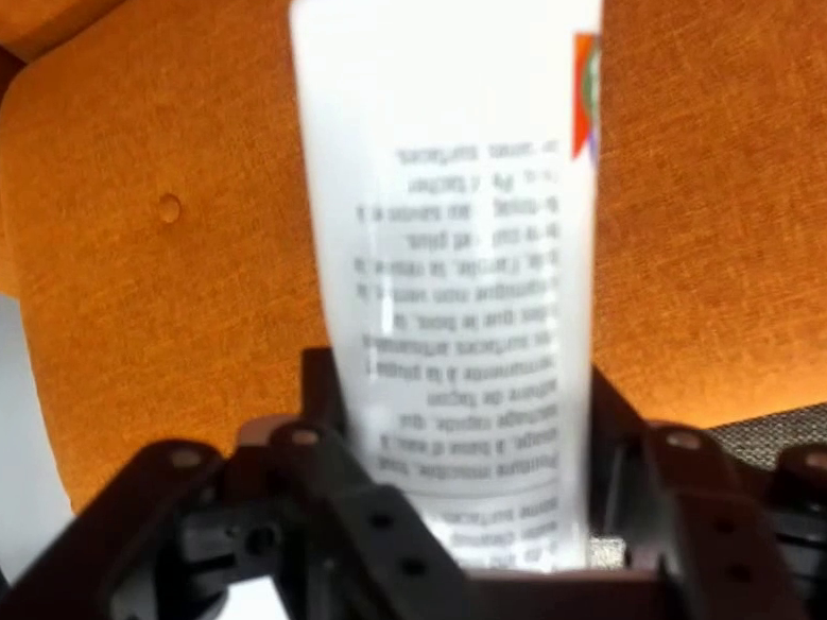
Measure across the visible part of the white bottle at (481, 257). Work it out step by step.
Actual span: about 4.6 cm
Edge pixels: (317, 253), (592, 261)
Apparent span = sqrt((592 - 317)^2 + (261 - 253)^2) = 275 px
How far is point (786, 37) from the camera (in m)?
0.438
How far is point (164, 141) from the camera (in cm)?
65.3
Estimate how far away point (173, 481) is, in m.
0.111
